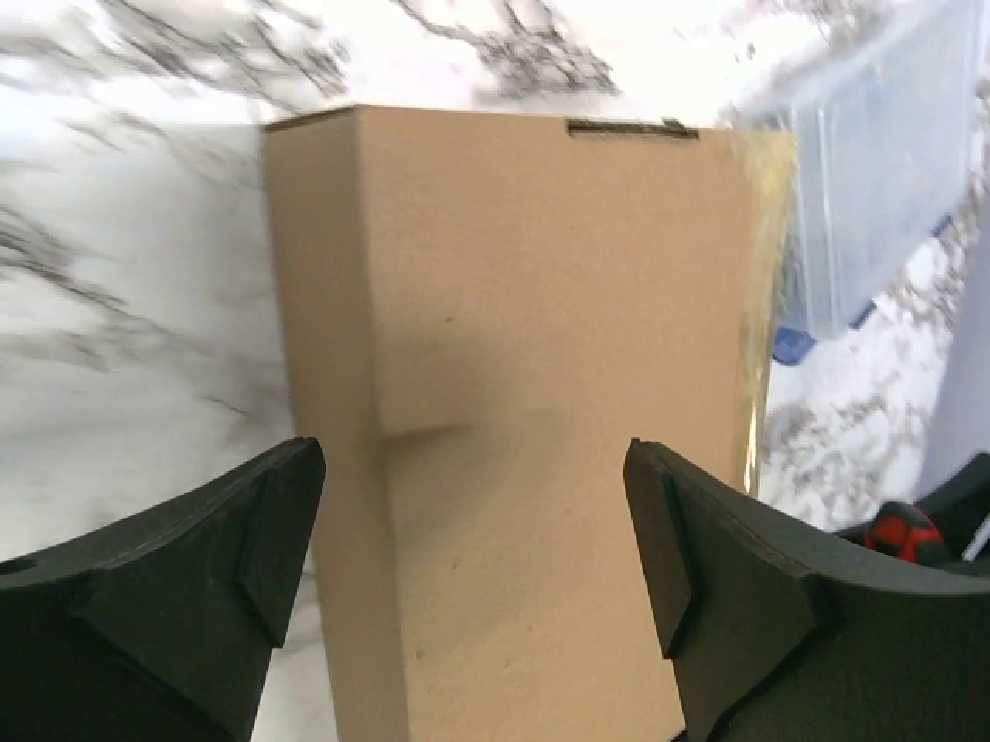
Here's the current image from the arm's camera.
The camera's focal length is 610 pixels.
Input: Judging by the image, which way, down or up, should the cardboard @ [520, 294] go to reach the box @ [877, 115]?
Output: up
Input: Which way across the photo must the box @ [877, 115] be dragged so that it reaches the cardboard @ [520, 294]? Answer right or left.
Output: left
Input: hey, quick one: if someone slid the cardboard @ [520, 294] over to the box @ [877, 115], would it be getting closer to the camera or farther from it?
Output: farther
